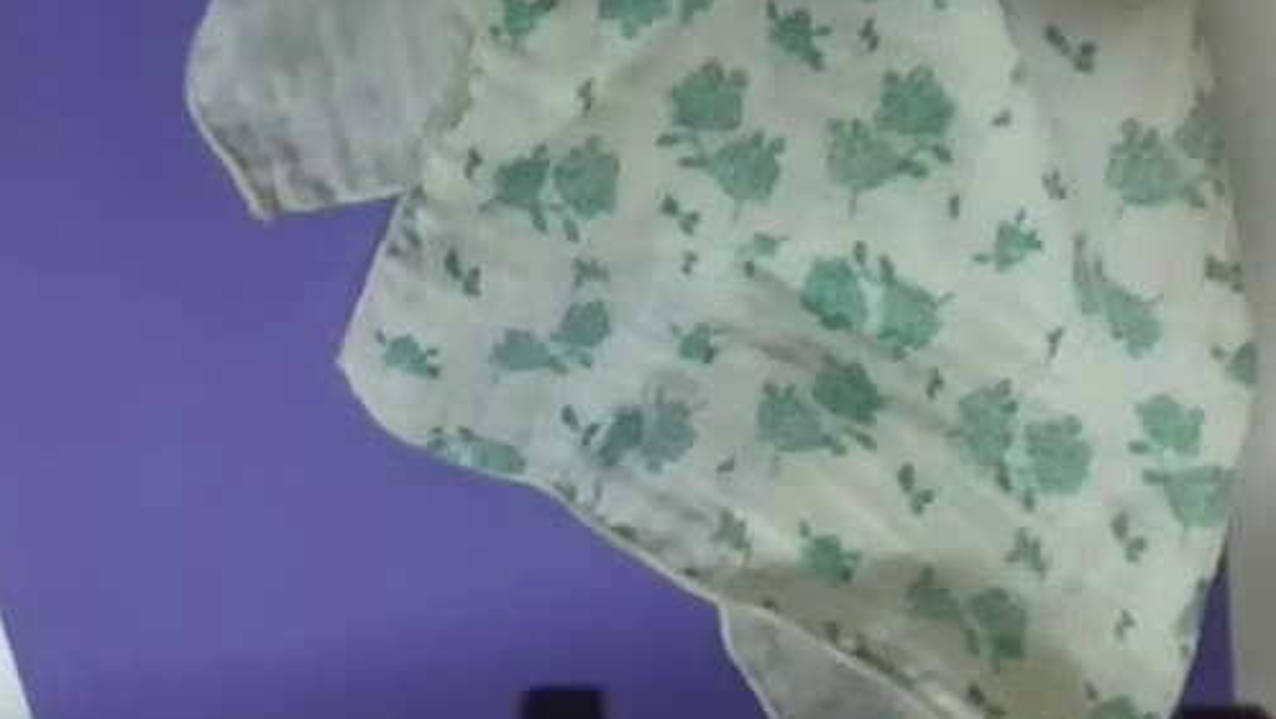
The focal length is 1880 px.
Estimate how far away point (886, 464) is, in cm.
35.3
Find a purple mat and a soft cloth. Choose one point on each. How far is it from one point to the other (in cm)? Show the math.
Purple mat: pixel (164, 438), depth ≈ 38.4 cm
Soft cloth: pixel (819, 229), depth ≈ 33.8 cm
Gap in the image plane ≈ 13.2 cm
Depth gap = 38.4 − 33.8 = 4.6 cm
Distance = √(gap in the image plane² + depth gap²) = √(13.2² + 4.6²) = 14.0 cm
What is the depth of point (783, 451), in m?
0.351
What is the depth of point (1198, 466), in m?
0.355
